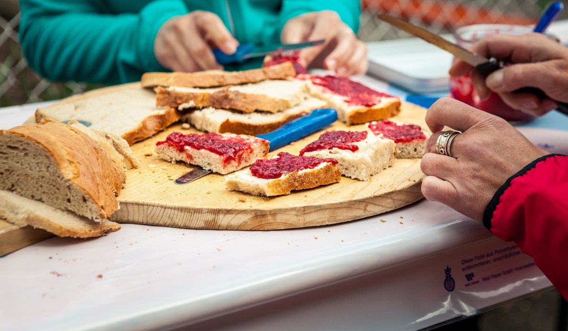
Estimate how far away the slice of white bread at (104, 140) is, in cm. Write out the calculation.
Opposite edges: (75, 120), (134, 168)
Physical span ≈ 6.1 cm
Span in the image = √((134 − 75)² + (168 − 120)²) = 76 px
Focal length ≈ 800 px
Distance = focal length × physical span ÷ span in the image = 800 × 6.1 ÷ 76 = 64.2 cm
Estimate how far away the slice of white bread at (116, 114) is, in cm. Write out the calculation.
Opposite edges: (35, 113), (180, 117)
Physical span ≈ 13.4 cm
Span in the image = √((180 − 35)² + (117 − 113)²) = 145 px
Distance = focal length × physical span ÷ span in the image = 800 × 13.4 ÷ 145 = 73.9 cm
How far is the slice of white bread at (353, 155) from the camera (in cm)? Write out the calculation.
Opposite edges: (299, 154), (395, 146)
Physical span ≈ 7.7 cm
Span in the image = √((395 − 299)² + (154 − 146)²) = 96 px
Distance = focal length × physical span ÷ span in the image = 800 × 7.7 ÷ 96 = 64.2 cm
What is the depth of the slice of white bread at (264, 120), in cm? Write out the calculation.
Opposite edges: (185, 120), (327, 106)
Physical span ≈ 13.2 cm
Span in the image = √((327 − 185)² + (120 − 106)²) = 143 px
Distance = focal length × physical span ÷ span in the image = 800 × 13.2 ÷ 143 = 73.8 cm
